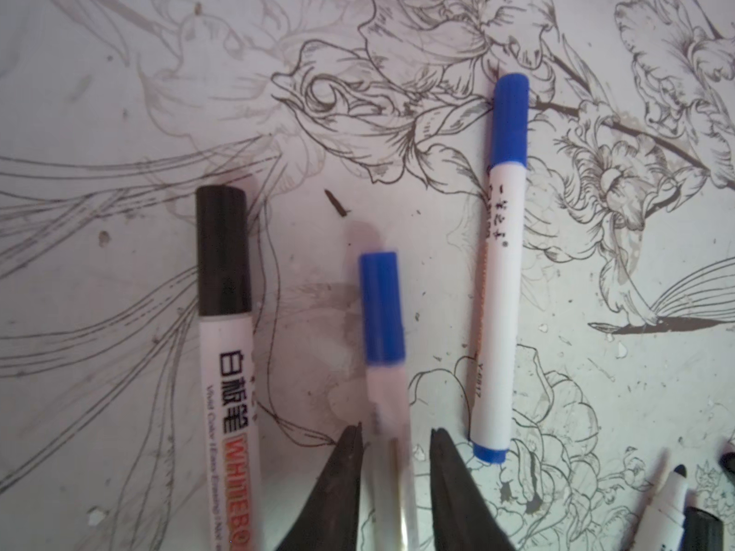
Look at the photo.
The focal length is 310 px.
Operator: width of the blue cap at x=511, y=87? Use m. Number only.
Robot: 0.013
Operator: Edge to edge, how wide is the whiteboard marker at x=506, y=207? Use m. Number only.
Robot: 0.013
